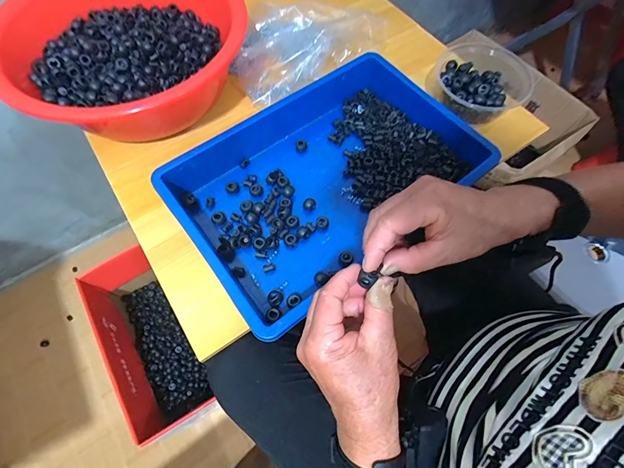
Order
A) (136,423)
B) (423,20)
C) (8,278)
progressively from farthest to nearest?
(423,20) > (8,278) > (136,423)

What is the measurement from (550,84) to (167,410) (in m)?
1.302

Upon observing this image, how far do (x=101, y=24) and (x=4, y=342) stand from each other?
0.837 metres

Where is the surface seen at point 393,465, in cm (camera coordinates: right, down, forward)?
(5.9, 16.8, 23.4)

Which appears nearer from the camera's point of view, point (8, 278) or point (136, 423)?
point (136, 423)

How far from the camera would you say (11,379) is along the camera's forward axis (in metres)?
0.803

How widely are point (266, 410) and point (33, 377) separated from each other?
805mm

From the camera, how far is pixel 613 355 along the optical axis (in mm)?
208

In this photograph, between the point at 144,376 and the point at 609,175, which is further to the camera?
the point at 144,376

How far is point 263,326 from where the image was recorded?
0.315 m

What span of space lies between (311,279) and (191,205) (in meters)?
0.187

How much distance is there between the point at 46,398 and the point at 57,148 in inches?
23.89

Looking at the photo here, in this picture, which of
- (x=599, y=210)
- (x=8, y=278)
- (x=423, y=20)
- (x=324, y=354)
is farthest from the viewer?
(x=423, y=20)

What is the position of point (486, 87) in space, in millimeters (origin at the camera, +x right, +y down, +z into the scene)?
(253, -212, 469)

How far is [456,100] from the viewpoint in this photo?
0.458 m

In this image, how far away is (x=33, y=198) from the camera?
0.762 meters

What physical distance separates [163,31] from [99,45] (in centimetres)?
9.3

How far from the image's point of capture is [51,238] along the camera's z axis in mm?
880

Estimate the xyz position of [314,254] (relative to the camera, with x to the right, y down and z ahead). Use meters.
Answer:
(0.003, 0.026, 0.408)

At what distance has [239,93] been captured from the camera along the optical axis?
53.0cm

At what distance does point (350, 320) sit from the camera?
0.295 meters

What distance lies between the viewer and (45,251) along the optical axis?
2.962 ft
